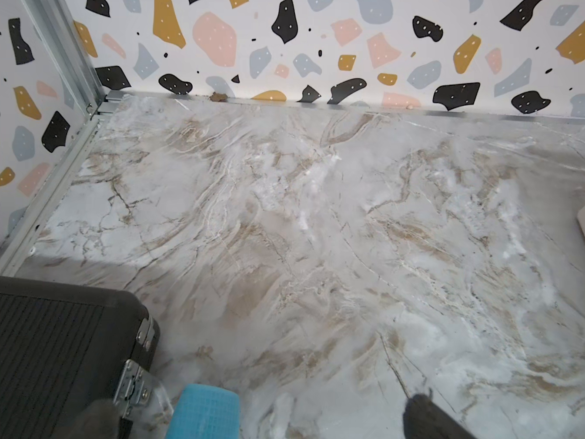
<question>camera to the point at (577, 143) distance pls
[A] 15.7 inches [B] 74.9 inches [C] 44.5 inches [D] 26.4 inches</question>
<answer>[A] 15.7 inches</answer>
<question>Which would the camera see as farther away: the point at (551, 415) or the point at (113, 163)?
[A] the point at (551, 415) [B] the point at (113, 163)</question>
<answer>[B] the point at (113, 163)</answer>
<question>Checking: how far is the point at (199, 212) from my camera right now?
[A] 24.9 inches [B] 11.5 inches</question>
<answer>[B] 11.5 inches</answer>
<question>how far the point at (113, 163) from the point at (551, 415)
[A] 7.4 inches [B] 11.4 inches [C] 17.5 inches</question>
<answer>[C] 17.5 inches</answer>
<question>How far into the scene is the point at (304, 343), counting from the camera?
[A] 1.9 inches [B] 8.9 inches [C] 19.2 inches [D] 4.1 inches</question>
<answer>[B] 8.9 inches</answer>
